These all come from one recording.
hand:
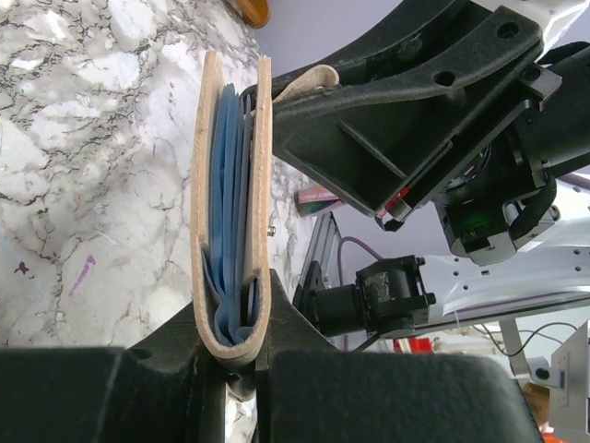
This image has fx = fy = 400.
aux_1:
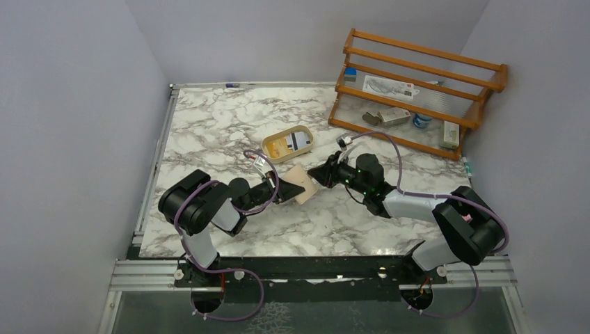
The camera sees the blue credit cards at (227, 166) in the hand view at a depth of 9.1 centimetres.
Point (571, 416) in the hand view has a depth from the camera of 71.7 centimetres.
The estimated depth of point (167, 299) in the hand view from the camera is 25.8 centimetres.
